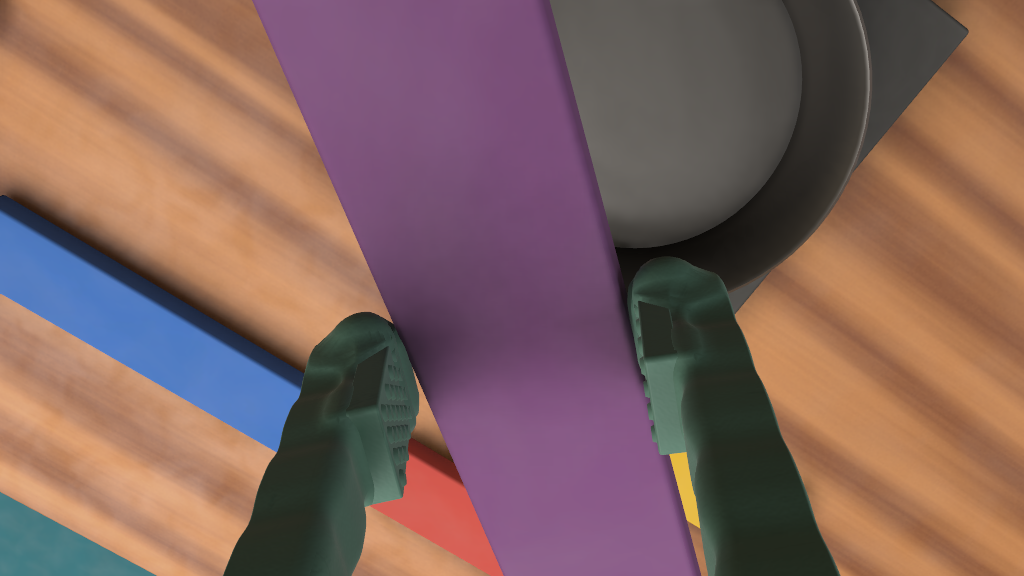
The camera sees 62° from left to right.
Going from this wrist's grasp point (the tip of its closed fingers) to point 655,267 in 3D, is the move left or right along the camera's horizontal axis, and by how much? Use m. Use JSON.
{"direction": "right", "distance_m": 0.025}

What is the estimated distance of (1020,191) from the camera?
1.466ft

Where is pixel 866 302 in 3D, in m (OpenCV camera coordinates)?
(0.196, 0.008, 0.470)

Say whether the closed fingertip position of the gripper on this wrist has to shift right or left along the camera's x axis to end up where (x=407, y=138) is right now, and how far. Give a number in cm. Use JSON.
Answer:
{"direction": "left", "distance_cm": 2.0}

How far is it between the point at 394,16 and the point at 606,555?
0.424 ft

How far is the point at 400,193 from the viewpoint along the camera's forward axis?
15.1cm

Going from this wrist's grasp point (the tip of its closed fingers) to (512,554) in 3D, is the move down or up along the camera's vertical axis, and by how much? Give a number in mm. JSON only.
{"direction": "down", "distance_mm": 50}

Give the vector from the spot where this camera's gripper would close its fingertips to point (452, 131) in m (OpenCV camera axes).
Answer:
(-0.012, -0.039, -0.028)

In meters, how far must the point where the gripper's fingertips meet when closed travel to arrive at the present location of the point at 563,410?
0.016

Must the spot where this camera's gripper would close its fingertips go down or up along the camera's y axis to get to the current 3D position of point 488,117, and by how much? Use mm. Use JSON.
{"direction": "up", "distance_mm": 41}

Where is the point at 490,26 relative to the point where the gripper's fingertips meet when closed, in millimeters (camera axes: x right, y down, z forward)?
(-5, -54, -38)

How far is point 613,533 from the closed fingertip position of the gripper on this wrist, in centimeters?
5.3

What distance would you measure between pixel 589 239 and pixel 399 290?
3.8cm

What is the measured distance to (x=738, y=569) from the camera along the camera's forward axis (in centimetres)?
8.6

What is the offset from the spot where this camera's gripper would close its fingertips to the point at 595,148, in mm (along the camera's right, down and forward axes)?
(39, -80, 241)

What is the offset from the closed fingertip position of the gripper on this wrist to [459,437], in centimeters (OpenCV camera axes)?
(-1.3, 2.0, 0.8)

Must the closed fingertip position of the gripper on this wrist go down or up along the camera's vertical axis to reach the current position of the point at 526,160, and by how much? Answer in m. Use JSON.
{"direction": "up", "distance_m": 0.034}

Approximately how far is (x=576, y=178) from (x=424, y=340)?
0.149 ft

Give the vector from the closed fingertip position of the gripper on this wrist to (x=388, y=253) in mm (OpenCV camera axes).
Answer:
(-25, -18, -15)

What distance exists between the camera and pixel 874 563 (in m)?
0.528
